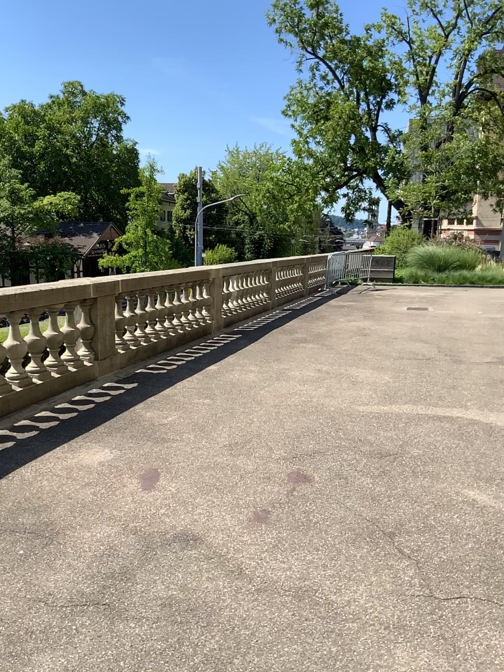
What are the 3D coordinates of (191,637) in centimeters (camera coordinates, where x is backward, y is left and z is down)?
(-212, 23, 118)

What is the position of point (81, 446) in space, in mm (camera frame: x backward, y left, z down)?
(-4184, 1270, 881)

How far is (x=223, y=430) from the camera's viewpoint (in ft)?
14.8

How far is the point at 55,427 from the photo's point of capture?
15.0 feet

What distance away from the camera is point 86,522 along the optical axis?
9.93 feet

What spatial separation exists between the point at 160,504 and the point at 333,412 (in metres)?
2.12

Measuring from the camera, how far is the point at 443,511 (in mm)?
3100

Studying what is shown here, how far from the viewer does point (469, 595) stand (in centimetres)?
237

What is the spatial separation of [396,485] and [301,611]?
1.37 meters

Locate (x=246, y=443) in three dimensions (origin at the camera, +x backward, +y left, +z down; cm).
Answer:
(-421, 3, 87)

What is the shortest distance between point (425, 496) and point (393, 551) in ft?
2.22

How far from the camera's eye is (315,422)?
4.67m

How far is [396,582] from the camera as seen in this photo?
2453mm

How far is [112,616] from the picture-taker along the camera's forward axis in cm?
227

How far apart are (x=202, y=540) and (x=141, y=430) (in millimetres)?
1846

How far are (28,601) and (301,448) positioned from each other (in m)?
2.18

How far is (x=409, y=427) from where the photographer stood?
443 cm

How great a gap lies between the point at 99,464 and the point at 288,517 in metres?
1.46
